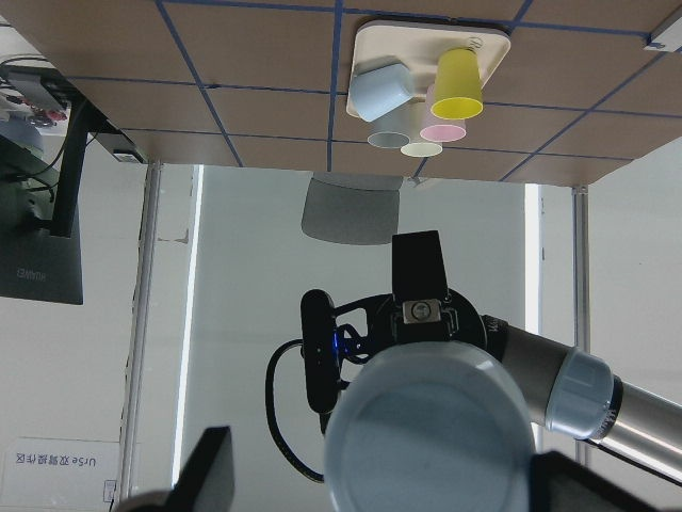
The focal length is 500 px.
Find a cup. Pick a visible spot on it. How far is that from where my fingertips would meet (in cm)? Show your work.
Where the fingertips would meet: pixel (379, 434), depth ≈ 16.0 cm
Cup: pixel (377, 91), depth ≈ 78.4 cm
Ahead = object depth − fingertip depth = 78.4 − 16.0 = 62.4 cm
Right of the fingertips ≈ 4.3 cm
Down from the fingertips ≈ -31.8 cm
Total distance = √(ahead² + right² + down²) = √(62.4² + 4.3² + (-31.8)²) = 70.2 cm
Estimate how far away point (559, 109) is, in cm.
92.1
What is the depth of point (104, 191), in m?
2.442
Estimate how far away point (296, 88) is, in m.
0.883
